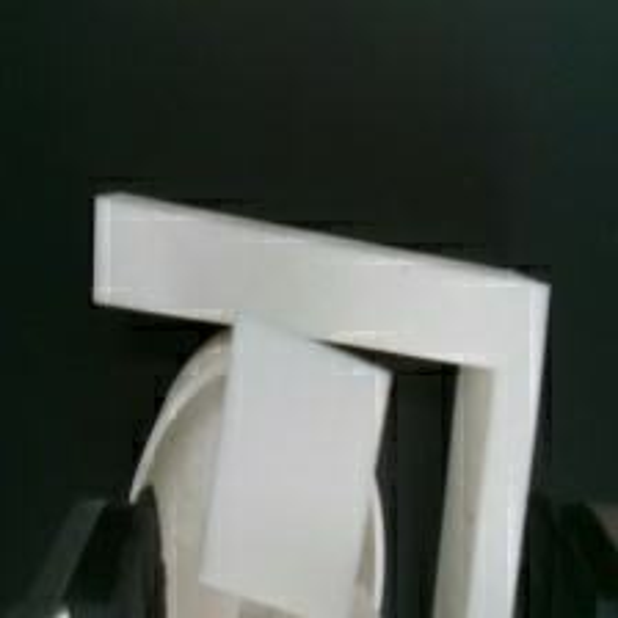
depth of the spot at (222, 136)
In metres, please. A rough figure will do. Close to 0.18 m.
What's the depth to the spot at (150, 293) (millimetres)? Its depth is about 154 mm.
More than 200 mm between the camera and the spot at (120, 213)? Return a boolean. False
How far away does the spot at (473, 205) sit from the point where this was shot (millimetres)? About 198 mm.
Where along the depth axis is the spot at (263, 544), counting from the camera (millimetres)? About 97 mm from the camera.
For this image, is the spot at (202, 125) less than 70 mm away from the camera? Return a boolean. False
